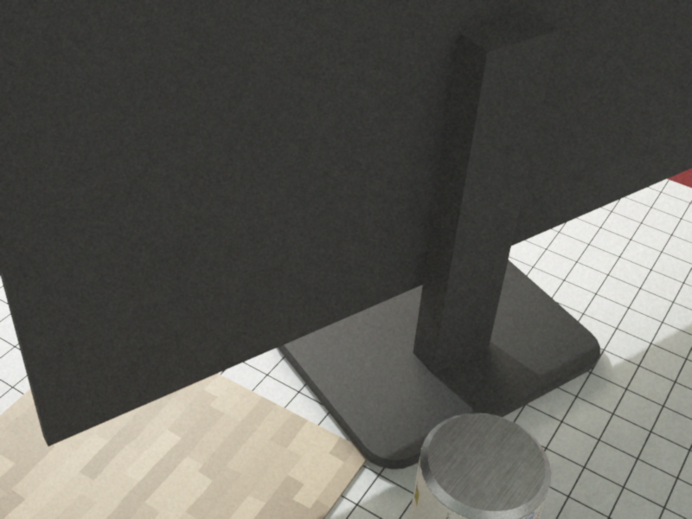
The distance between the lens and the monitor at (318, 194) is 0.549m.
Along the camera's viewing axis, the surface at (374, 324) is 0.733m out.
Between the surface at (540, 146) and the surface at (345, 195), the nearer to the camera turns out to be the surface at (345, 195).
The distance of the surface at (374, 324) from the monitor at (318, 194) is about 0.208m.
The image puts the surface at (197, 302) at a depth of 0.546m.
